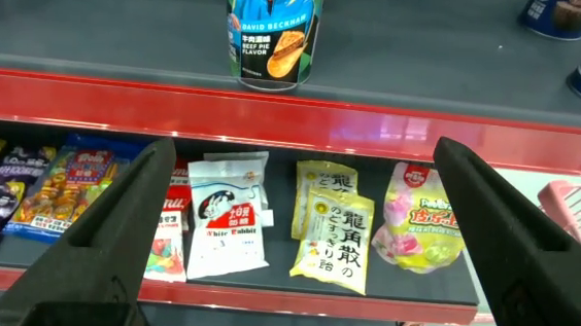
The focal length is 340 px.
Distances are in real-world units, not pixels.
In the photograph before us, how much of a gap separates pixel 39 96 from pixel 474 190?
29.3cm

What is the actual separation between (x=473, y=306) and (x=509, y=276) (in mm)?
625

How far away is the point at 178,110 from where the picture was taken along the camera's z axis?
0.256 meters

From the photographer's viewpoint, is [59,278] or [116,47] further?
[116,47]

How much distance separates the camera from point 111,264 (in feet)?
0.250

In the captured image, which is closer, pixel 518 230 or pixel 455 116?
pixel 518 230

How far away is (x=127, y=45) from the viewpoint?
11.05 inches

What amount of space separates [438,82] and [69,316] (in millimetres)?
299

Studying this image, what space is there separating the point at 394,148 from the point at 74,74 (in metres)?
0.254

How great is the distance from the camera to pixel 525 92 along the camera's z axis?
0.298 m

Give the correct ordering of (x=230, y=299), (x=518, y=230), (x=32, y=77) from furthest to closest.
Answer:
1. (x=230, y=299)
2. (x=32, y=77)
3. (x=518, y=230)

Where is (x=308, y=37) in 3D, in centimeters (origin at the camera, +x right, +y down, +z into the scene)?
(1.2, -8.6, 23.4)

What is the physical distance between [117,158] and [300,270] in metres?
0.423

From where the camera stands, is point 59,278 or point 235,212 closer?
point 59,278

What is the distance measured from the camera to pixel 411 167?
0.538 m

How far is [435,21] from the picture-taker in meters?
0.381

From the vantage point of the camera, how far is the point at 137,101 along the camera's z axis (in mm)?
253

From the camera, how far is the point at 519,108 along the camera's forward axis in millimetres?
279

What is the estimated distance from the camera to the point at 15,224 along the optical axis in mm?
568

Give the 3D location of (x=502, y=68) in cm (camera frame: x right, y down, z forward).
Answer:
(19.6, -8.8, 32.3)

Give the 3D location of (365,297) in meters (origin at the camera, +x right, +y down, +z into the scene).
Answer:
(0.126, 0.232, 0.589)

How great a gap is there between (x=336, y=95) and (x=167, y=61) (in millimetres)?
137

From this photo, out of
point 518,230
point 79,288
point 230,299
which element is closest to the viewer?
point 79,288
